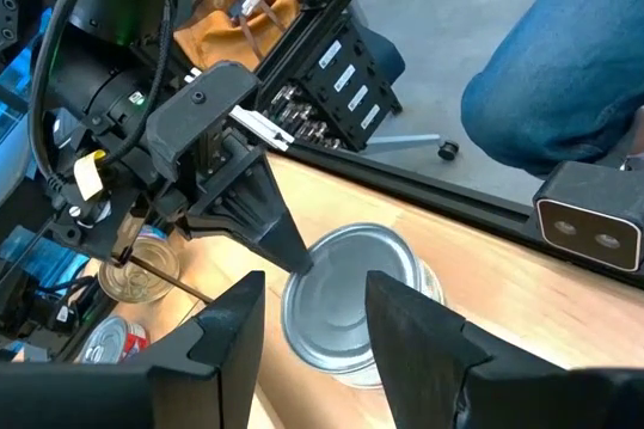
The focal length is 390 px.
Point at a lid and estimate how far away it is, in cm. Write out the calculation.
Location: (361, 249)
Edges: (306, 362), (385, 228)
Size in the image = √((385 − 306)² + (362 − 228)²) = 156 px
Actual size ≈ 8.5 cm
Distance from the camera = focal length × actual size ÷ size in the image = 390 × 8.5 ÷ 156 = 21.2 cm
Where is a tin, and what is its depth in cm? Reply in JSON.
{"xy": [117, 339], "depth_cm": 40.9}
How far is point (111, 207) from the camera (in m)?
0.21
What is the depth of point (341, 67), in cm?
58.9
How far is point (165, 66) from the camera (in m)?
0.21
